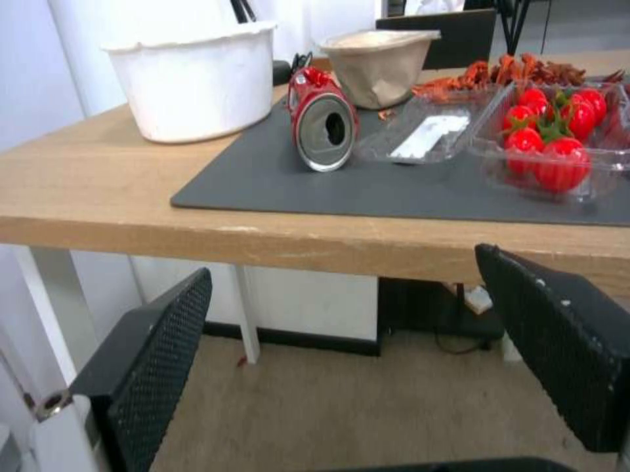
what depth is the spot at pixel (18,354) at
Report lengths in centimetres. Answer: 92.9
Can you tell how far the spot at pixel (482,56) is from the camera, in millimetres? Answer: 645
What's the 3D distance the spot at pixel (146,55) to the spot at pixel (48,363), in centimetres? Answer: 102.3
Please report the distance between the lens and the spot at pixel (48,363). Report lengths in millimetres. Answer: 1001
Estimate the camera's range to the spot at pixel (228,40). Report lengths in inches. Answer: 14.3
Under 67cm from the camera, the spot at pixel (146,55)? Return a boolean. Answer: true
